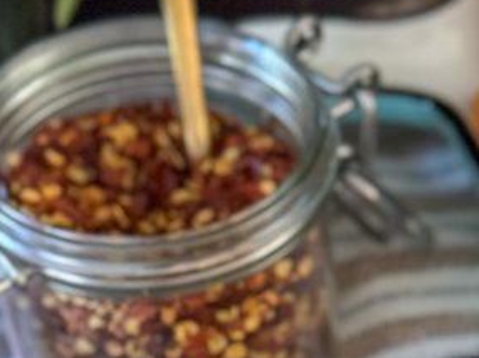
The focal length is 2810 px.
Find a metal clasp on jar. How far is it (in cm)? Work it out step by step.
Pixel: (358, 143)
Opposite edges: (306, 17), (395, 237)
Span in the image = √((395 − 306)² + (237 − 17)²) = 237 px
Actual span ≈ 5.5 cm
Distance = focal length × actual span ÷ span in the image = 2810 × 5.5 ÷ 237 = 65.2 cm
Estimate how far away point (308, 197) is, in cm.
58.6
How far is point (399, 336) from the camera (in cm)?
63.6
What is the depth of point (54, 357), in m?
0.592
